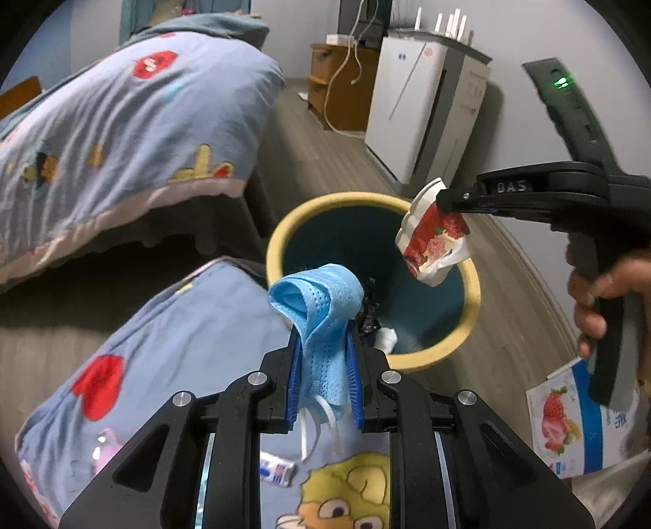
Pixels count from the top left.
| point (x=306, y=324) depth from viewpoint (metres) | 0.106 |
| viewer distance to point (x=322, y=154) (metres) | 1.012 |
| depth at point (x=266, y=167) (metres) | 0.894 |
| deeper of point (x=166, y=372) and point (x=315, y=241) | point (x=315, y=241) |
